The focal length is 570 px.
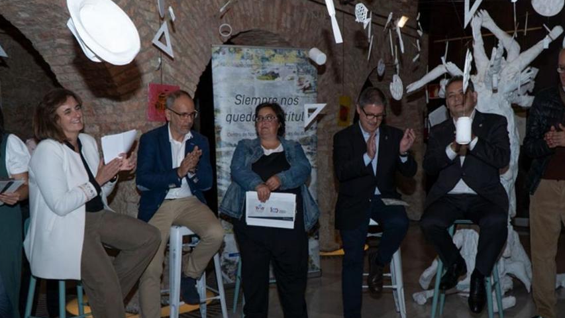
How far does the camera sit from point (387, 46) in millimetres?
7483

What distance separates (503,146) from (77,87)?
2.97 meters

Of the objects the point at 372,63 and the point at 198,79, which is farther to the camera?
the point at 372,63

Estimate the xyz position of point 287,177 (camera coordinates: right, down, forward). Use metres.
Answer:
(0.03, 0.12, 3.50)

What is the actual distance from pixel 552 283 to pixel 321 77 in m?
3.25

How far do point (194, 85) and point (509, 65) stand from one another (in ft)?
7.96

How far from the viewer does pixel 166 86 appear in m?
4.29

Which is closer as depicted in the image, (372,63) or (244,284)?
(244,284)

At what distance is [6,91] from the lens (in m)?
6.03

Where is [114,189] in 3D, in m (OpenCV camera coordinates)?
(-1.26, 0.23, 4.25)

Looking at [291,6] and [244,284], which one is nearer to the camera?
[244,284]

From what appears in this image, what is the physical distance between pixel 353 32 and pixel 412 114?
6.52ft

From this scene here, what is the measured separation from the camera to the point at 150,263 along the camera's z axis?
3514 mm

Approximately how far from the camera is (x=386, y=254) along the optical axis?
3585 mm

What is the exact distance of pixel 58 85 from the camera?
629 centimetres

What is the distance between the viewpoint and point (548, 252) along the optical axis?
3672mm

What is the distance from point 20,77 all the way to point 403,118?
16.6 ft

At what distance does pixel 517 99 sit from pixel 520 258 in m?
1.28

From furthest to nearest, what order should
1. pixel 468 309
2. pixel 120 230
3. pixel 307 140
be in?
pixel 307 140
pixel 468 309
pixel 120 230

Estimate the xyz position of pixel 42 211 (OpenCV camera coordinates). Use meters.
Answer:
(-1.24, 0.27, 2.93)

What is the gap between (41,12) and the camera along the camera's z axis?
11.8 ft

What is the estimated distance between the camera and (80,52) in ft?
13.1

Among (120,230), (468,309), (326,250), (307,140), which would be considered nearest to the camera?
(120,230)
